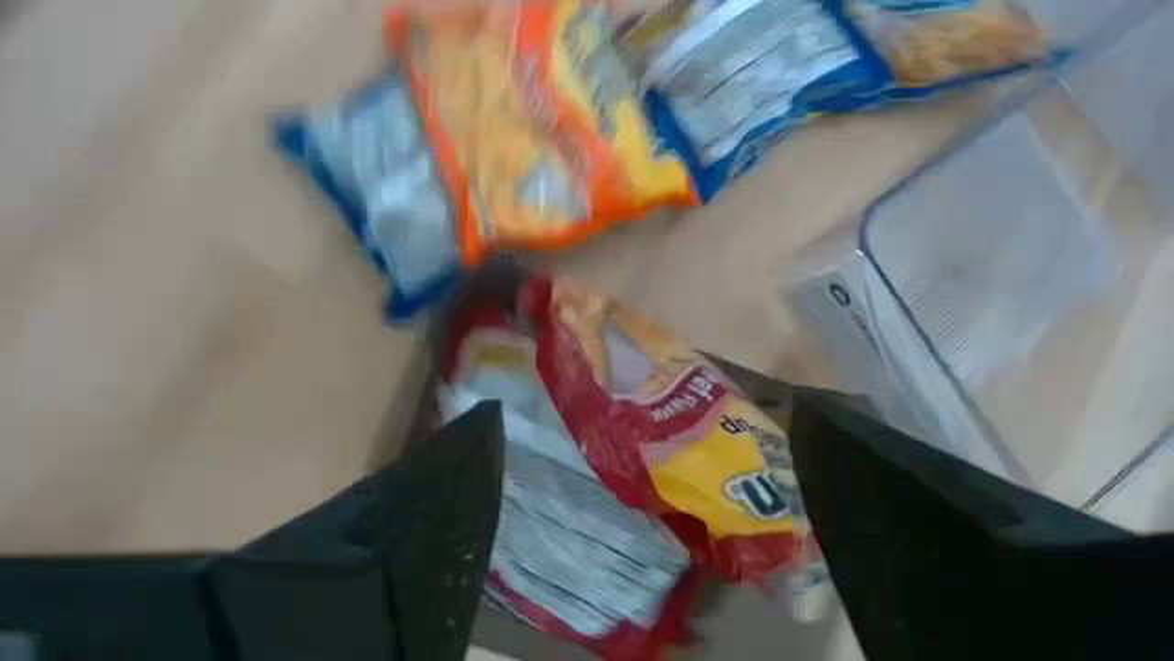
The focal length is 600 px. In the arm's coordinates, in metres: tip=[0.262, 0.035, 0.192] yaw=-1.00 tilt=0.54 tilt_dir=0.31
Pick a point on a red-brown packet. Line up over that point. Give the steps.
Red-brown packet: at (631, 458)
Spot straight below the gripper: (571, 432)
Offset right in the image: about 0.020 m
Offset up in the image: about -0.009 m
Image right, in the arm's axes = (cos(yaw), sin(yaw)) = (cos(-1.00), sin(-1.00)) = (0.540, -0.841)
Image up, in the arm's axes = (-sin(yaw), cos(yaw)) = (0.841, 0.540)
Move = offset right * image right + offset up * image up = 0.020 * (0.540, -0.841) + (-0.009) * (0.841, 0.540) = (0.003, -0.022) m
Goal = tip + move = (0.262, 0.035) + (0.003, -0.022) = (0.265, 0.013) m
Length of the move = sqrt(0.003^2 + (-0.022)^2) = 0.022 m
Already lined up (within 0.02 m)? 0.022 >= 0.02, so no
